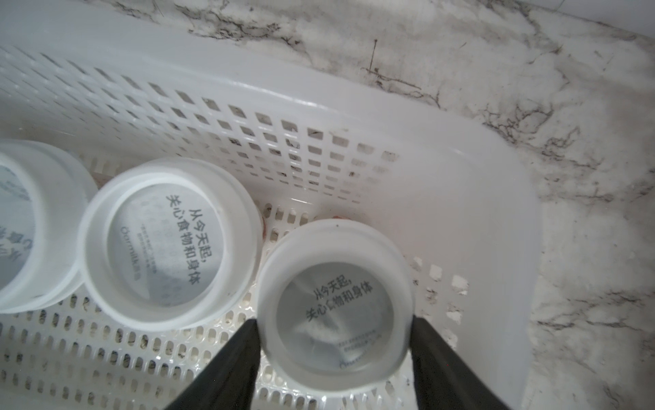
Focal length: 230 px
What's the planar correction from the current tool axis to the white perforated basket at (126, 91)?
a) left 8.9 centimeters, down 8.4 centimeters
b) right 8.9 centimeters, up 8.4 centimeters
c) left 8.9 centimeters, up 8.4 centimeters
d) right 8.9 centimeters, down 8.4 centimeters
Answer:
c
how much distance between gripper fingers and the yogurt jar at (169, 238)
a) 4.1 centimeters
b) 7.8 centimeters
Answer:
b
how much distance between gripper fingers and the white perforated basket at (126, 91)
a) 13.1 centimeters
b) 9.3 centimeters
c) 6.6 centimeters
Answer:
a
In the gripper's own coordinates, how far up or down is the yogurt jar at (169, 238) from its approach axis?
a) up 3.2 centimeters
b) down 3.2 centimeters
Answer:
a
